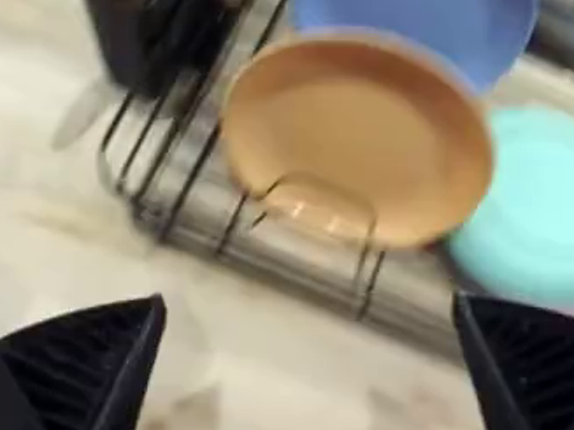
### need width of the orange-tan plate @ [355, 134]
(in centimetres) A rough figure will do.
18 centimetres.

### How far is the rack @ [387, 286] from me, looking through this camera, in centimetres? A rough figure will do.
48 centimetres.

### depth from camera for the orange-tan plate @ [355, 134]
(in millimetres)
434 millimetres.

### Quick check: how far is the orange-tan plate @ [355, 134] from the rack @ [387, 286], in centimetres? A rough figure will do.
12 centimetres.

